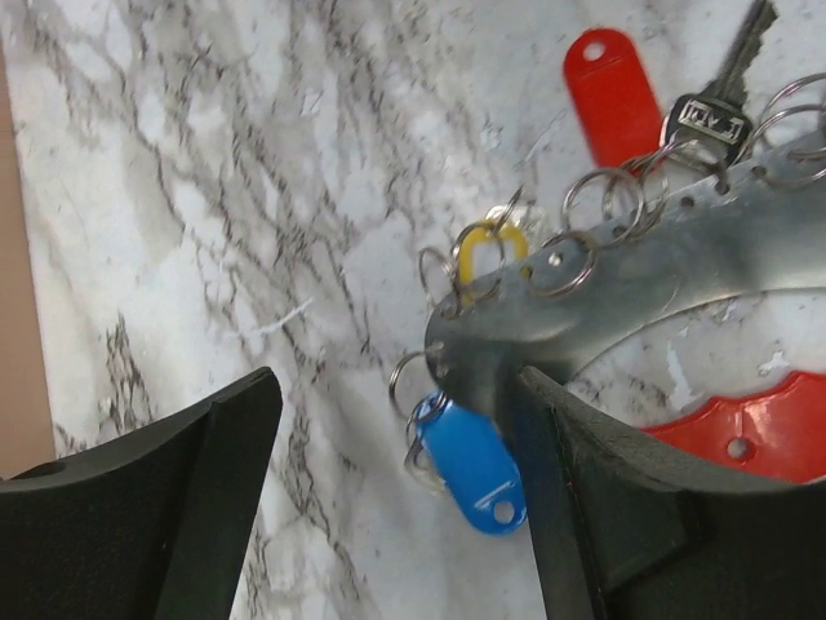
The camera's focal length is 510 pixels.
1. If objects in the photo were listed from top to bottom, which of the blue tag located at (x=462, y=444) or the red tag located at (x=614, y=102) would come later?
the blue tag
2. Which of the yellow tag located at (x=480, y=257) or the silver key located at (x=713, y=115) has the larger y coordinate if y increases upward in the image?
the silver key
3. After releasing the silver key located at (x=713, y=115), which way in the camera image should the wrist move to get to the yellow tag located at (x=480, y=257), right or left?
left
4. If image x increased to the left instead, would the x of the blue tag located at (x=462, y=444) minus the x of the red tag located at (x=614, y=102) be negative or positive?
positive
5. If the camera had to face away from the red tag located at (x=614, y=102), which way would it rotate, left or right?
left
